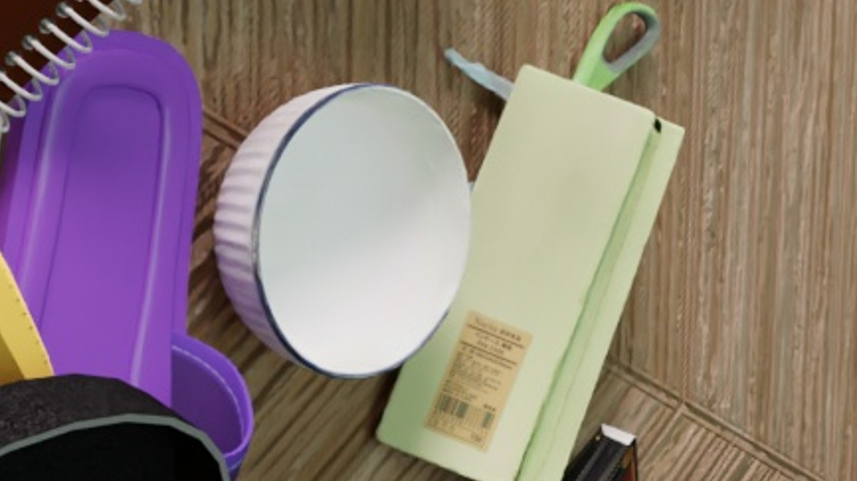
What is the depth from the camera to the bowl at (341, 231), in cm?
73.8
